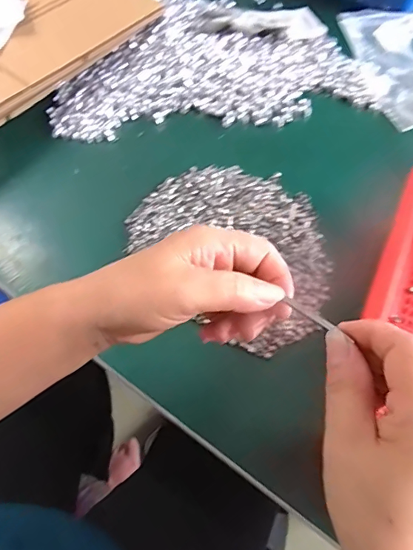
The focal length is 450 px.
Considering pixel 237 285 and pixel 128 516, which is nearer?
pixel 237 285

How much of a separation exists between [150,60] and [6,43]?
0.19 meters

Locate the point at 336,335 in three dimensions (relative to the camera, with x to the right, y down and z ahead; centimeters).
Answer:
(7.2, 3.4, 24.9)

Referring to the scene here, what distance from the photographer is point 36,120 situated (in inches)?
23.22

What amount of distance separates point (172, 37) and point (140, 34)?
5.1 centimetres

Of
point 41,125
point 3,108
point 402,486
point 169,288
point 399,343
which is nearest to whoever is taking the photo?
point 402,486

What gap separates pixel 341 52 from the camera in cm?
65.4

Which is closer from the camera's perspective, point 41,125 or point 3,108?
point 3,108

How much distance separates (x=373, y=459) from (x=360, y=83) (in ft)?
1.84

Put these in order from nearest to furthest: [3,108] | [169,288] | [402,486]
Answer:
[402,486] → [169,288] → [3,108]

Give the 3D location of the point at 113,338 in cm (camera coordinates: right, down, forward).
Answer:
(-5.9, 4.0, 28.3)

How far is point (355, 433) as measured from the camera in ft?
0.71

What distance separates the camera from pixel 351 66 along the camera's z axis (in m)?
0.63

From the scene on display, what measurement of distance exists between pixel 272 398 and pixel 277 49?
0.50 meters

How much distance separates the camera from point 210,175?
538 mm

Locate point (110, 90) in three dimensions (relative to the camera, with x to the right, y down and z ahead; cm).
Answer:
(-13.2, -25.4, 60.5)

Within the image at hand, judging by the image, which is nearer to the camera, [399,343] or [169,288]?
[399,343]

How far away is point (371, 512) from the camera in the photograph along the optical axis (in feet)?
0.67

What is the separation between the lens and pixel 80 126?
22.98 inches

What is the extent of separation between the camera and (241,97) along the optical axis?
0.60m

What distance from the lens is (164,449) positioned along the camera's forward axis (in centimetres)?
62.4

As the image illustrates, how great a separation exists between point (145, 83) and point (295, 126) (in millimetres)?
214

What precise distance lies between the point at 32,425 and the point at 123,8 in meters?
0.66
